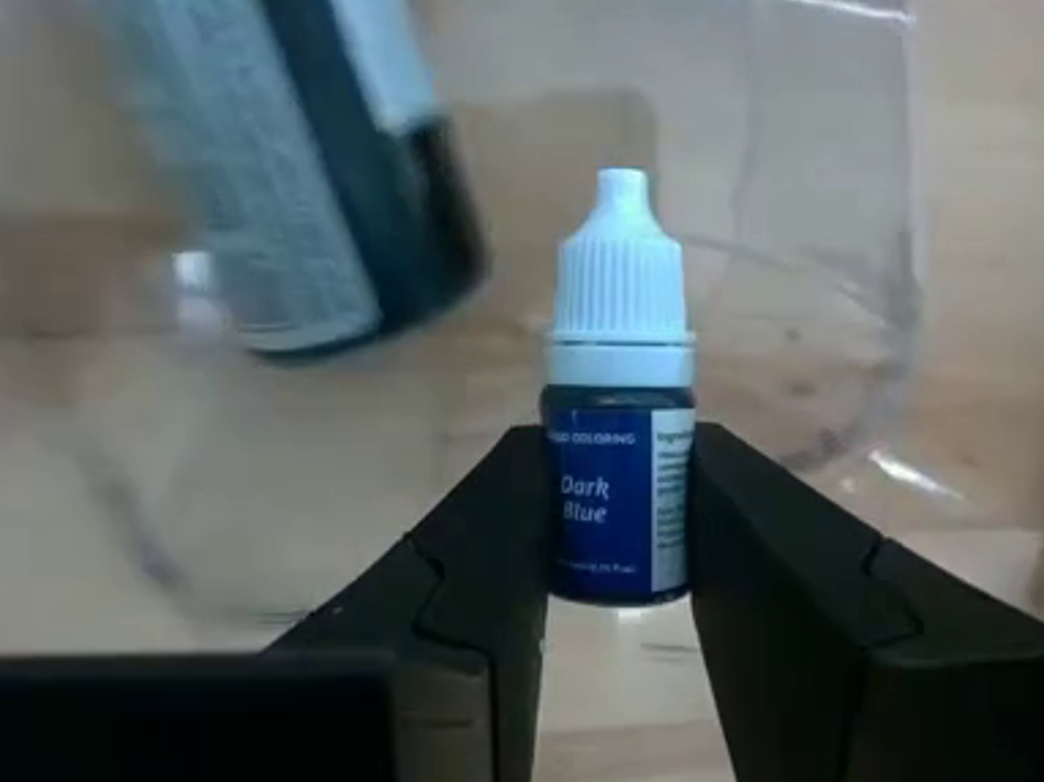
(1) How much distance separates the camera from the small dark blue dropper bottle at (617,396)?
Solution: 9.5 cm
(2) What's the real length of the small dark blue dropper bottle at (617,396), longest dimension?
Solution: 4.8 cm
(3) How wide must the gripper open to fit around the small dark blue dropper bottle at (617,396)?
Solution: 1.6 cm
